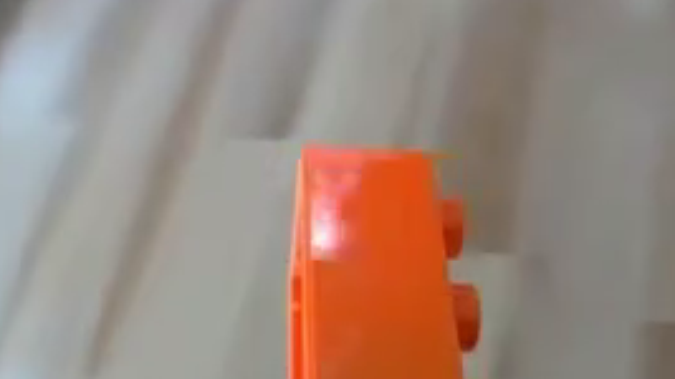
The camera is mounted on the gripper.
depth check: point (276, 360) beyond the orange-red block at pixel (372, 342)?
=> yes
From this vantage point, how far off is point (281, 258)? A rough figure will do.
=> 0.30 m
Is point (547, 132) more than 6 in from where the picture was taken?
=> yes
